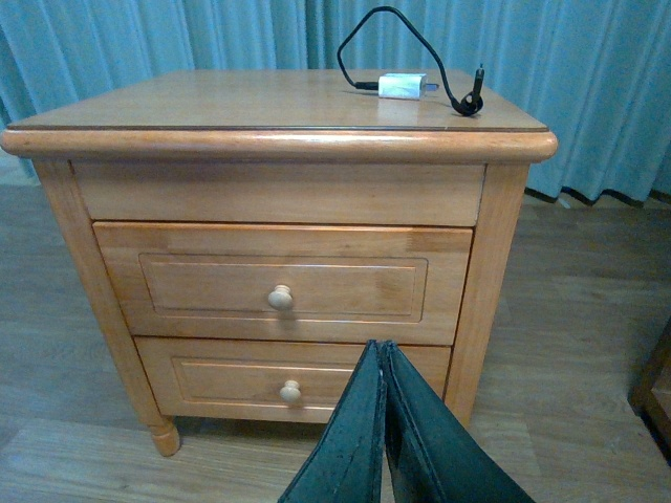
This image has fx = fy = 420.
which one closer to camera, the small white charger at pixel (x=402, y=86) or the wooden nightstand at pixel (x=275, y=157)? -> the wooden nightstand
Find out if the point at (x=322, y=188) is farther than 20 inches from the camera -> no
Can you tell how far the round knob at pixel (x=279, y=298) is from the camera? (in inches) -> 16.4 inches
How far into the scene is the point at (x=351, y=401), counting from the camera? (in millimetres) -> 76 millimetres
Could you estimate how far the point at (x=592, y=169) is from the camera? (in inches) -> 47.4 inches
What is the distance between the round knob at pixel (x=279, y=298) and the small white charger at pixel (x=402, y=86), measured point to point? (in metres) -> 0.257 metres
